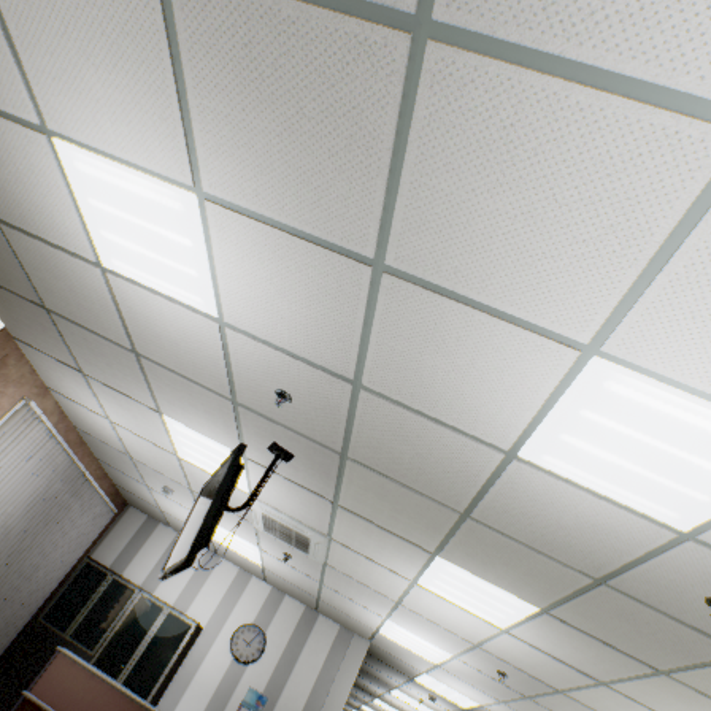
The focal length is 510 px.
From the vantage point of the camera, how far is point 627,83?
4.79 feet

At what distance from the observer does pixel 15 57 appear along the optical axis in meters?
2.47

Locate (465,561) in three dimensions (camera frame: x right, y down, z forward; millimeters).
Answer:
(938, 1749, 4353)

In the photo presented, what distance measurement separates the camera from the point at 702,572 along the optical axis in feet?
9.70

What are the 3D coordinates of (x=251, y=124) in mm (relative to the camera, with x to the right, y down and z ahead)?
(-437, -971, 2120)

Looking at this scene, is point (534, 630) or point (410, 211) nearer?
point (410, 211)

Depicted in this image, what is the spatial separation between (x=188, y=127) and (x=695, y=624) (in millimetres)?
4281

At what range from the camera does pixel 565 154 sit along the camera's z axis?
1.66 m

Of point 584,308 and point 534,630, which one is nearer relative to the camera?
point 584,308

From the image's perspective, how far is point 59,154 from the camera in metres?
2.85

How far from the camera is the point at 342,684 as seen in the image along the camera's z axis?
810 centimetres

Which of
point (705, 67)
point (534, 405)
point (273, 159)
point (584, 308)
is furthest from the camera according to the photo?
point (534, 405)

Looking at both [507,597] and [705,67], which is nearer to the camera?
[705,67]

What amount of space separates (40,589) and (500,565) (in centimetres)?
730

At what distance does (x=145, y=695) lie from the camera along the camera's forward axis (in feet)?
24.1

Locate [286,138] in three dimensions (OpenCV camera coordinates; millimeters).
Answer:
(-287, -899, 2095)

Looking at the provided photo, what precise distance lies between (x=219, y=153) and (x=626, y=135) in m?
1.65

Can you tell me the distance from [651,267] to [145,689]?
8.63 m

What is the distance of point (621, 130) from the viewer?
1.54 m

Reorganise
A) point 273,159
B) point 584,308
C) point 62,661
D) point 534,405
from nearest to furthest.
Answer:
point 584,308 < point 273,159 < point 534,405 < point 62,661

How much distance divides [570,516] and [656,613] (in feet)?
3.77

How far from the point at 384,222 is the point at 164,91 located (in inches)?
44.1

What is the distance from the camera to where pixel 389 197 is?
2.09 metres
